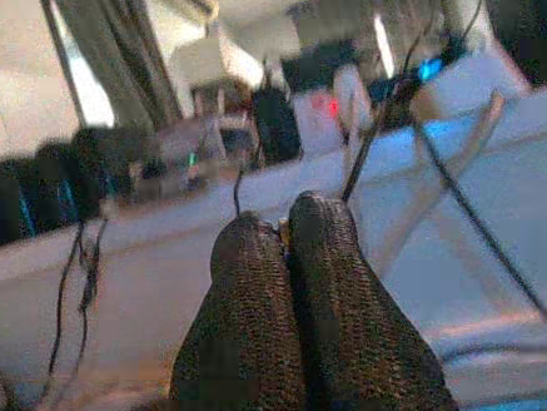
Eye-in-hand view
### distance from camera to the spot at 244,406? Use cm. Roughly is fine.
Close to 6 cm.

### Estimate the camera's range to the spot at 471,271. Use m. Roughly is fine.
It's 0.47 m away.

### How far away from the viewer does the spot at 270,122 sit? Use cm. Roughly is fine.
The spot at 270,122 sits about 54 cm away.

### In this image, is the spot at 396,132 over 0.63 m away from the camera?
No.

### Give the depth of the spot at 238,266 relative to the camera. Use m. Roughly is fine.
Roughly 0.07 m.

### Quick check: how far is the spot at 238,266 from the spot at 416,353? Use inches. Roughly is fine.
Roughly 1 in.

